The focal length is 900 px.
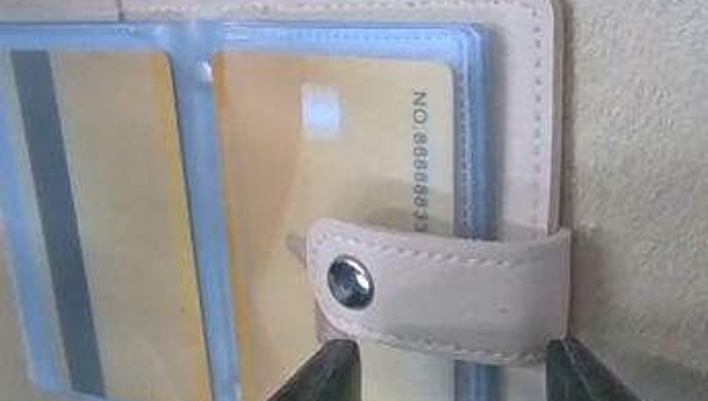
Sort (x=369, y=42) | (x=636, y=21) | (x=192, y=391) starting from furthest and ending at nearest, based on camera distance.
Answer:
1. (x=192, y=391)
2. (x=369, y=42)
3. (x=636, y=21)

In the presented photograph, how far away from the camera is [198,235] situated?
0.650 feet

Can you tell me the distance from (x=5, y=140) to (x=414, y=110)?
0.400ft

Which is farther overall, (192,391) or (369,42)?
(192,391)

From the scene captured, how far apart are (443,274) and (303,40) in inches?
2.01

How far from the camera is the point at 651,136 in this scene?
141 mm

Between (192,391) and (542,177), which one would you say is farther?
(192,391)

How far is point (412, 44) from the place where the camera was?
6.07 inches

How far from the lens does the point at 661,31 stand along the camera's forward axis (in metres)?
0.137

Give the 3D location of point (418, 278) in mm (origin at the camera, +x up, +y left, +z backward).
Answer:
(-14, -12, -155)

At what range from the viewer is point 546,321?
150 mm

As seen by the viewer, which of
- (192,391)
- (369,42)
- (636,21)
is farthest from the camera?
(192,391)

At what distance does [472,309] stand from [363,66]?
47 millimetres

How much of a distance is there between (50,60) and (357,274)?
0.097 m

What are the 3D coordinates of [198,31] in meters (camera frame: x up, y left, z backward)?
(0.033, 0.030, -0.186)

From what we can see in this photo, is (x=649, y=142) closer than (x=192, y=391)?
Yes

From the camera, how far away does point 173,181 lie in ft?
0.651

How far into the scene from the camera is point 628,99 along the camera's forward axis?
142mm

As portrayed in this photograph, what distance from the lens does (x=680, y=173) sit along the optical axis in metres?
0.139

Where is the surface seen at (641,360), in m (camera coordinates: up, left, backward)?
(-0.028, -0.050, -0.150)

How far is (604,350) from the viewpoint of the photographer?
0.154 m

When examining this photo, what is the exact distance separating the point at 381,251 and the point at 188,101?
59 mm

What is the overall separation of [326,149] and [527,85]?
0.042 metres
